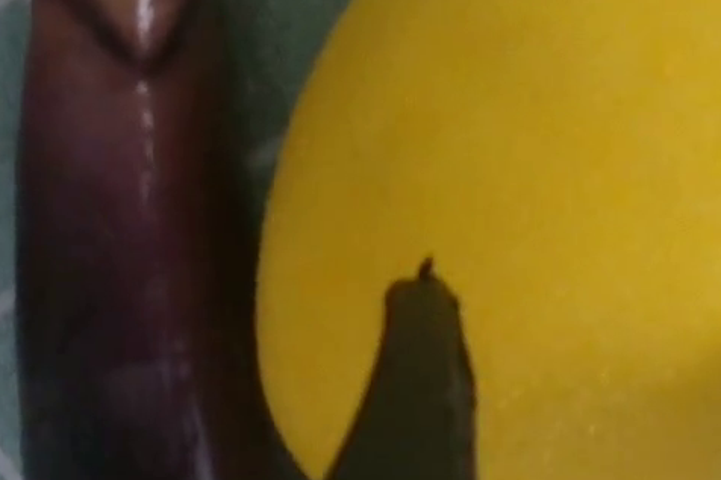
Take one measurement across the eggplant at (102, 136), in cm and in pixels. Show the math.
Real size ≈ 2.8 cm
Endpoints: (18, 141), (230, 131)
Apparent size = sqrt((230 - 18)^2 + (141 - 131)^2) = 212 px
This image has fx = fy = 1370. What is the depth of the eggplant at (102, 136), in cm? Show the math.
Distance from the camera = focal length * real size / apparent size = 1370 * 2.8 / 212 = 18.1 cm
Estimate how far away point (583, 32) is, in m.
0.129
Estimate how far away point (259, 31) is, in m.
0.194
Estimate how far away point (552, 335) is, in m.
0.129
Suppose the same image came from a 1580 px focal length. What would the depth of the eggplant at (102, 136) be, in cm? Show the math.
Distance from the camera = focal length * real size / apparent size = 1580 * 2.8 / 212 = 20.9 cm
